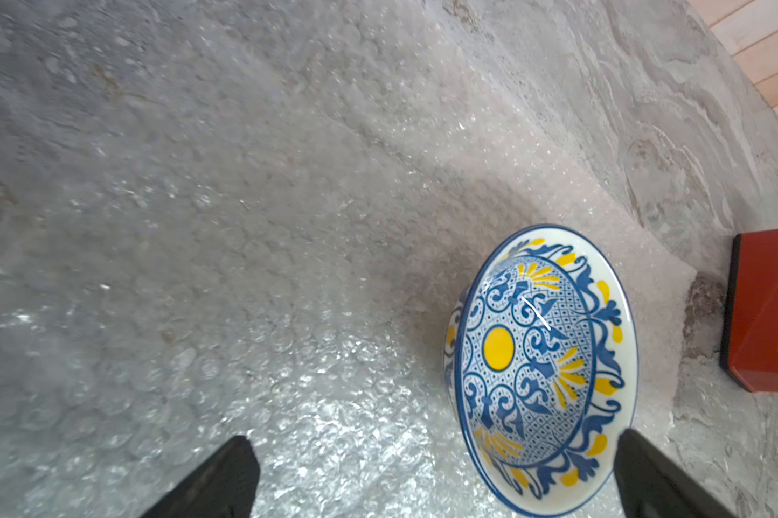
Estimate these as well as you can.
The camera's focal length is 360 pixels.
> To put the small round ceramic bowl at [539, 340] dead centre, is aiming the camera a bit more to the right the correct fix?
yes
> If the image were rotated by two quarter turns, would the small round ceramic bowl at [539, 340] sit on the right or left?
left
